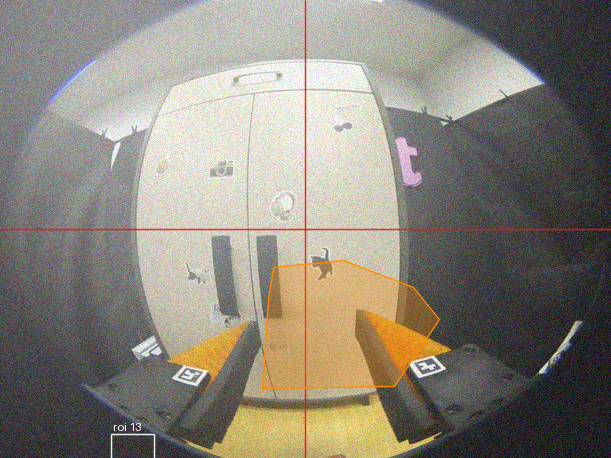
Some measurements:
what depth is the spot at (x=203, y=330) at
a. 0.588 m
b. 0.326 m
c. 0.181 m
b
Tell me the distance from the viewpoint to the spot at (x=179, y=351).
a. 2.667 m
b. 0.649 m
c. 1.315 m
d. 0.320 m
d
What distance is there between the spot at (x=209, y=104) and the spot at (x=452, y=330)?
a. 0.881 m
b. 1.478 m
b
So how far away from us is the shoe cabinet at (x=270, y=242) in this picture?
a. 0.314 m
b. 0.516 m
a
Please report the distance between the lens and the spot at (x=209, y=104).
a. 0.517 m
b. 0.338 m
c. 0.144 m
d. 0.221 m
b
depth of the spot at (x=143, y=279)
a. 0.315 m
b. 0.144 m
a
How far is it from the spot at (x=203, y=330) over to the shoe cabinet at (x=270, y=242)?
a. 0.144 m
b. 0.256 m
b
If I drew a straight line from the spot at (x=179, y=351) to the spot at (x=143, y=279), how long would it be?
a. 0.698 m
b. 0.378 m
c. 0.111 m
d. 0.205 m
d
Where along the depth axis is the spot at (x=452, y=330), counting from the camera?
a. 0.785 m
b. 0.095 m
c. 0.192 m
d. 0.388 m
a
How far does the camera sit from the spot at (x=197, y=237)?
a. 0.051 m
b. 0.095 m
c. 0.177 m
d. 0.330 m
d
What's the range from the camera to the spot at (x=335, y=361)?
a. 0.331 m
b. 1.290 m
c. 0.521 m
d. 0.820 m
a
